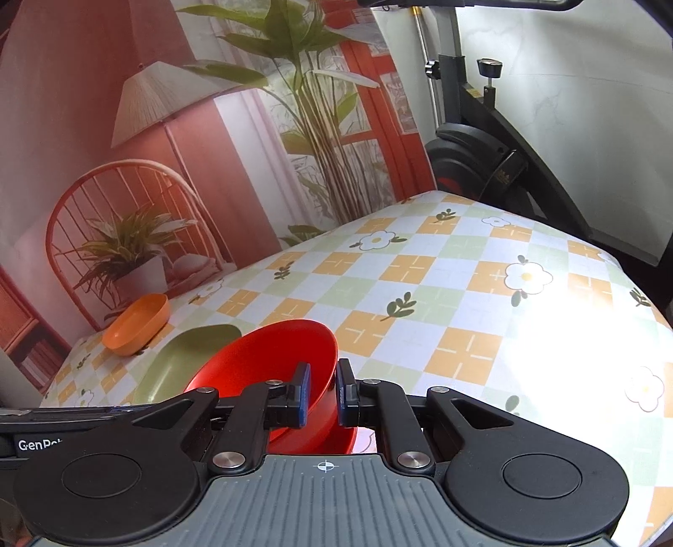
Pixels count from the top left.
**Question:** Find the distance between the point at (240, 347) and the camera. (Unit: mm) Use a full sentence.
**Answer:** The camera is separated from the point at (240, 347) by 211 millimetres.

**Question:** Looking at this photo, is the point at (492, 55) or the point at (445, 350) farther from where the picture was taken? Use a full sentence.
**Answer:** Comparing the point at (492, 55) with the point at (445, 350), the object at greater depth is the point at (492, 55).

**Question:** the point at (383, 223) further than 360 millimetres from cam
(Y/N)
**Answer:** Y

